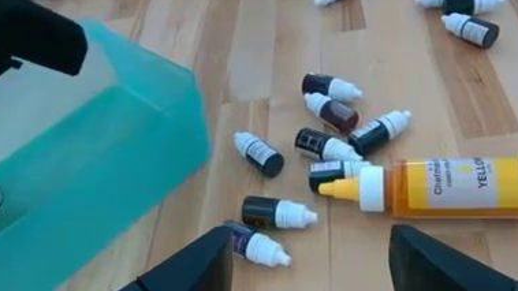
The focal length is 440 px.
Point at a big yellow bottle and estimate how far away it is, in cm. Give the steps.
Position in the image: (442, 187)
Edge pixels: (429, 159), (429, 216)
Size in the image = 216 - 159 = 57 px
Actual size ≈ 3.3 cm
Depth = focal length · actual size / size in the image = 440 · 3.3 / 57 = 25.5 cm
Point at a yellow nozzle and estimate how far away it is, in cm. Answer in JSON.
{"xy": [342, 189], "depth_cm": 27.3}
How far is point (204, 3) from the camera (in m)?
0.51
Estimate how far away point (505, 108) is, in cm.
31.2
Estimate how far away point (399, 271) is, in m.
0.10
